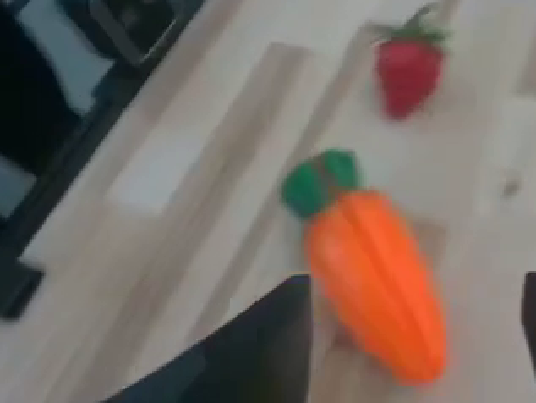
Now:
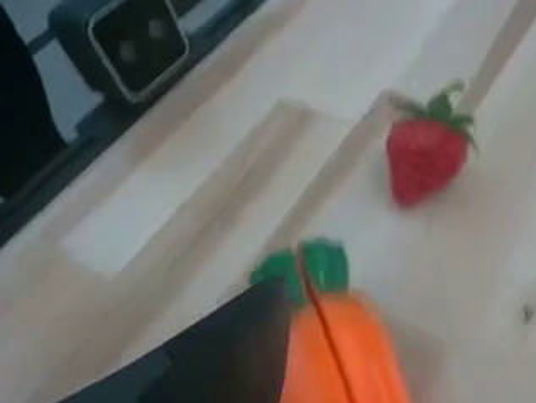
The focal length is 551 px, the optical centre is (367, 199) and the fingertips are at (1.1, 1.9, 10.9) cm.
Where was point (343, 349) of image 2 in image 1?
[368, 228]
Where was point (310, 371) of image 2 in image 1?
[344, 251]
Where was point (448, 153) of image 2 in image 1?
[428, 67]
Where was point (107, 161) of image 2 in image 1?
[129, 119]
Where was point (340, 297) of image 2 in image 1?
[359, 192]
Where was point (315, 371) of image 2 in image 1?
[349, 250]
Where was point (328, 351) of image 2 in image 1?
[355, 235]
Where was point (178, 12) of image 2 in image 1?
out of view
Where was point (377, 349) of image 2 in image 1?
[396, 228]
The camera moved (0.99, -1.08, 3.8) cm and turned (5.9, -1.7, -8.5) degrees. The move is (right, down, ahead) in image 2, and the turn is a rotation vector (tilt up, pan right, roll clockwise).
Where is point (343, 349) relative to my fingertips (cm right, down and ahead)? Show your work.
In image 1: (368, 228)
Lens distortion: small
With the camera's turn undone = (368, 228) rotated by (-5.9, 1.7, 8.5) degrees = (376, 286)
Disparity in y = 286 − 349 = -63 px
Pixels from centre = 286 − 199 = 87 px
Depth = (focal length × move down − pixels from centre × move ahead) / disparity = (551 × (-1.08) − 87 × 3.8) / (-63) = (-595.08 − 330.6) / (-63) = -925.68 / (-63) = 14.7 cm
Right of the camera = (x − centre x) × depth / focal length = (343 − 367) × 14.7 / 551 = -0.6 cm
Down from the camera = (y − centre y) × depth / focal length = (349 − 199) × 14.7 / 551 = 4.0 cm
Offset = (right, down, depth) − fingertips = (-0.6, 4.0, 14.7) − (1.1, 1.9, 10.9) = (-1.7, 2.1, 3.8) cm
Is that point where the fingertips would close? no
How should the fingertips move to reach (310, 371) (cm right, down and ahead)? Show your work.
In image 1: (344, 251)
Lens distortion: small
With the camera's turn undone = (344, 251) rotated by (-5.9, 1.7, 8.5) degrees = (348, 306)
Disparity in y = 306 − 371 = -65 px
Pixels from centre = 306 − 199 = 107 px
Depth = (focal length × move down − pixels from centre × move ahead) / disparity = (551 × (-1.08) − 107 × 3.8) / (-65) = (-595.08 − 406.6) / (-65) = -1001.68 / (-65) = 15.4 cm
Right of the camera = (x − centre x) × depth / focal length = (310 − 367) × 15.4 / 551 = -1.6 cm
Down from the camera = (y − centre y) × depth / focal length = (371 − 199) × 15.4 / 551 = 4.8 cm
Offset = (right, down, depth) − fingertips = (-1.6, 4.8, 15.4) − (1.1, 1.9, 10.9) = (-2.7, 2.9, 4.5) cm
Is that point where the fingertips would close? no
